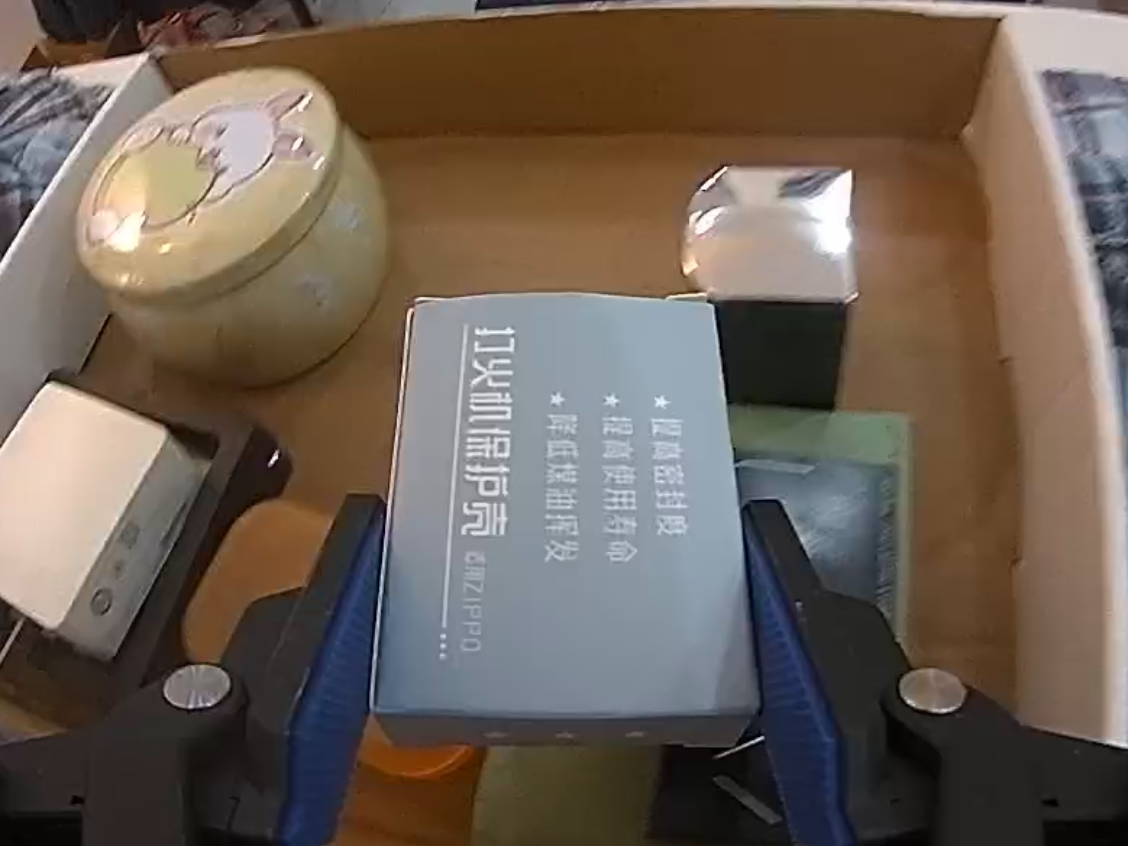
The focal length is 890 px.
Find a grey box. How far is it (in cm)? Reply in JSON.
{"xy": [559, 594], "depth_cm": 10.1}
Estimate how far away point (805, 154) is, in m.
0.22
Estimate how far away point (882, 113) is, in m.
0.21
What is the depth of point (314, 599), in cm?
9.3
